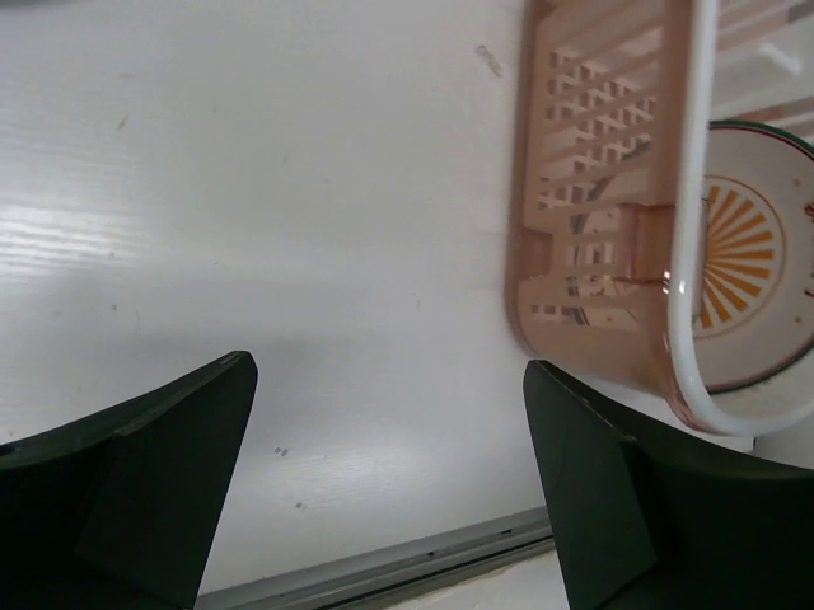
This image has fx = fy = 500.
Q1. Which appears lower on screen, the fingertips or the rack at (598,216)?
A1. In the image, the fingertips appear lower than the rack at (598,216).

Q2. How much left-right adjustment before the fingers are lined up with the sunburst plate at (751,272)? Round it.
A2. Should be 24 cm to the right.

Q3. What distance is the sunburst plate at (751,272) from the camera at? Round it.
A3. The camera is 34 cm from the sunburst plate at (751,272).

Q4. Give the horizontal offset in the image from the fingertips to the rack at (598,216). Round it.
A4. For the rack at (598,216): 13 cm to the right.

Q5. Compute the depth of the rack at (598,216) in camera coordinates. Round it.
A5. Estimated at 32 cm.

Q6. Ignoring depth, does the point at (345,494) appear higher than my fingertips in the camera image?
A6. No.

